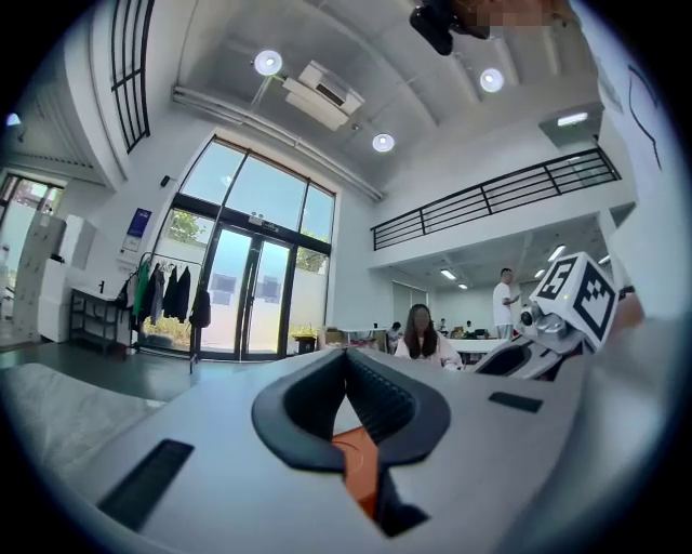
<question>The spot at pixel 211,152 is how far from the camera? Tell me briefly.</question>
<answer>Depth: 235 cm.</answer>
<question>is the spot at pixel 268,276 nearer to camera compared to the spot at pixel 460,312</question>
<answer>yes</answer>
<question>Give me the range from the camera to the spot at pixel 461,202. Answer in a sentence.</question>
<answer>It's roughly 286 cm from the lens.</answer>
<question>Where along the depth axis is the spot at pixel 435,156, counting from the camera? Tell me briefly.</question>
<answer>337 cm.</answer>
